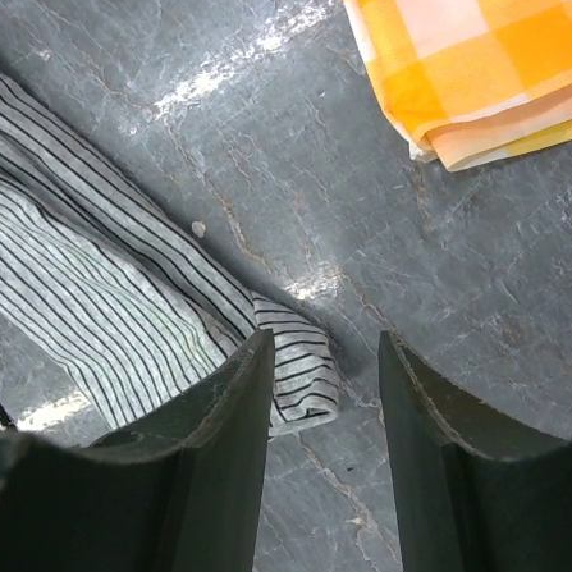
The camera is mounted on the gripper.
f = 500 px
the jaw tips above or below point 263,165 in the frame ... below
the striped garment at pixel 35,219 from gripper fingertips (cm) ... 13.2
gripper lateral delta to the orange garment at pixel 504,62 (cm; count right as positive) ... 6.1
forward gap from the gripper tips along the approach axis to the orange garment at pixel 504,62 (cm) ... 8.5
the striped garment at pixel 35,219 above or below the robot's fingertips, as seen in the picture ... above
